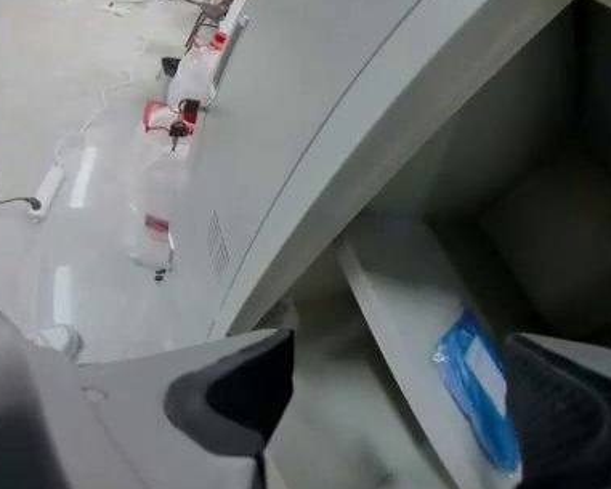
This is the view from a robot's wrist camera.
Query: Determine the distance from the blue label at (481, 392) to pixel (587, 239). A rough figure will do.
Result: 366 millimeters.
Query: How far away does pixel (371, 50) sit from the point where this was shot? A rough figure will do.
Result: 89 millimeters.
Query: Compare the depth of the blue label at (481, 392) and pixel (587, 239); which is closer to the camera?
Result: The blue label at (481, 392).
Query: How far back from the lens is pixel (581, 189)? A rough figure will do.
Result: 223 millimeters.
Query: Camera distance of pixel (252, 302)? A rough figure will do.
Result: 231 millimeters.
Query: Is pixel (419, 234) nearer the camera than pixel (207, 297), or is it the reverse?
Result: Pixel (419, 234).
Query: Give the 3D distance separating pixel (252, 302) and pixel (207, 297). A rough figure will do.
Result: 153 millimeters.
